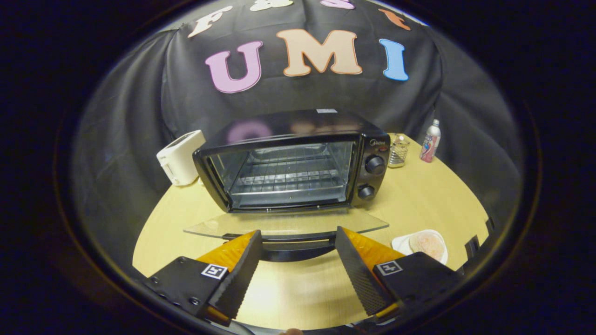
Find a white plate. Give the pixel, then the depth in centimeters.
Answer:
(402, 244), 21.2 centimeters

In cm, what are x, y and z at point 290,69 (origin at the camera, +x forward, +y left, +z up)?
(49.5, 4.6, 50.0)

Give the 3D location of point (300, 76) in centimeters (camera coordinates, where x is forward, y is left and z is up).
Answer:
(52.0, 0.5, 47.0)

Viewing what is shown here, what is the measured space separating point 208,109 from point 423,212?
3.124 feet

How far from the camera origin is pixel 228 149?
21.0 cm

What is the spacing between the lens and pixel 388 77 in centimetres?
49.4

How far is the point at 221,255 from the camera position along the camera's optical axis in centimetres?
8.4

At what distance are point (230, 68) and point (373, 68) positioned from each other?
0.65 metres

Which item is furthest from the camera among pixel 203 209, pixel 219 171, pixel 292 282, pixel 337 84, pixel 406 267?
pixel 337 84

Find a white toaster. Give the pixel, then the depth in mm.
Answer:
(179, 158), 374 mm

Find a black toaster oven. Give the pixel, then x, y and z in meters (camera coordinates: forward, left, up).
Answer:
[298,158], at (0.430, 0.009, 0.049)

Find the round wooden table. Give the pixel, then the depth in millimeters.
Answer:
(419, 199), 317 millimeters

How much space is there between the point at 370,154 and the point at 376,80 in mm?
597

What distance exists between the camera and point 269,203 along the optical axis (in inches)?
12.00

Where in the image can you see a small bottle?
(431,141)

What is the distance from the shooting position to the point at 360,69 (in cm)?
48.3

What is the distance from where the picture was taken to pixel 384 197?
0.34 m

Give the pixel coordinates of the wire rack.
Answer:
(284, 179)

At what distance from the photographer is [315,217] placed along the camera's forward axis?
31.1cm

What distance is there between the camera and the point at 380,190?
0.37 m

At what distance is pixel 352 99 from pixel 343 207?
1.866 ft

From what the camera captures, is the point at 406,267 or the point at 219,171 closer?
the point at 406,267

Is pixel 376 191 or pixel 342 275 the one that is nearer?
pixel 342 275
